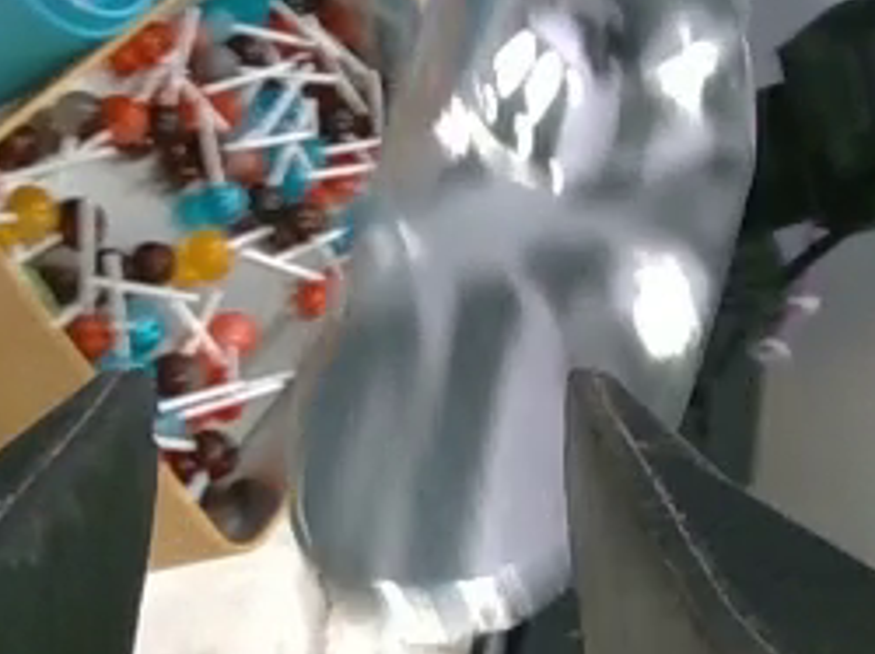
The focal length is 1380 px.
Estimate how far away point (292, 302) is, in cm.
42.6
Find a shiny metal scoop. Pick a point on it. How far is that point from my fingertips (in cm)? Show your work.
Where the fingertips would meet: at (360, 399), depth ≈ 14.9 cm
Shiny metal scoop: at (554, 208), depth ≈ 16.7 cm
Forward = object depth - fingertip depth = 16.7 - 14.9 = 1.8 cm
Right of the fingertips ≈ 2.3 cm
Down from the fingertips ≈ -2.1 cm
Distance = √(forward² + right² + down²) = √(1.8² + 2.3² + (-2.1)²) = 3.6 cm
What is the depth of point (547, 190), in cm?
16.7
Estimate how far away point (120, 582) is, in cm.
12.9
